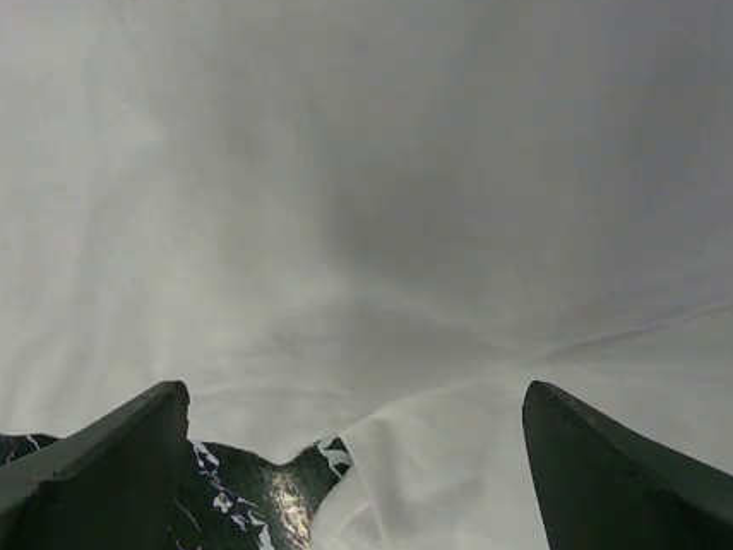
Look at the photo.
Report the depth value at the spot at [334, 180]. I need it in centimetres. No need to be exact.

~16cm

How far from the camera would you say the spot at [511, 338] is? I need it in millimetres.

~166mm

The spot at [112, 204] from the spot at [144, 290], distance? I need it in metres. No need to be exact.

~0.03m

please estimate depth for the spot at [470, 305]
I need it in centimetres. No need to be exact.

~17cm

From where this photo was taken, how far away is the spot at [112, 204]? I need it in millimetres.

~187mm

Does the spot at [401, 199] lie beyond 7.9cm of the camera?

yes

